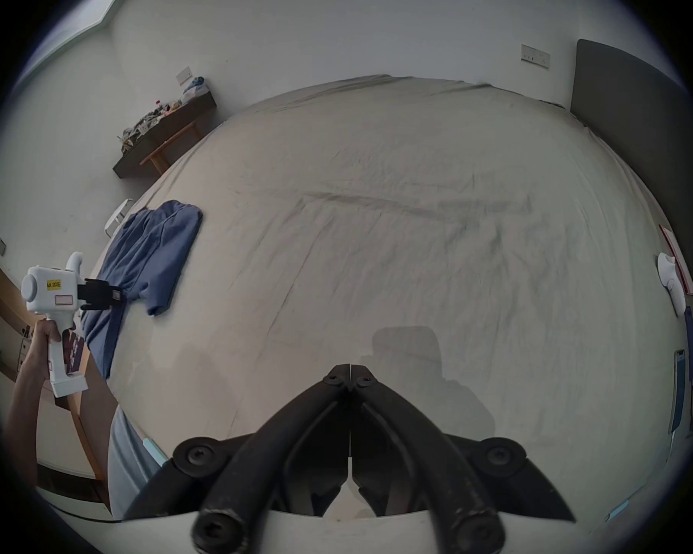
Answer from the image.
Depth estimate for the point at (423, 326), please. (in cm) Format: JSON
=> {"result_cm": 17.6}
What's the depth to the point at (389, 177) in cm? Format: JSON
=> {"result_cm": 29.1}
Which one is less deep in the scene, the point at (408, 369) or the point at (224, 245)? Format: JSON
=> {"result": "point at (408, 369)"}
Depth reading at the point at (437, 313) in cm? Format: JSON
=> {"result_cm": 17.9}
Quick check: how far is the point at (224, 245) from the point at (408, 369) in cm? Format: JSON
=> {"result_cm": 28.6}
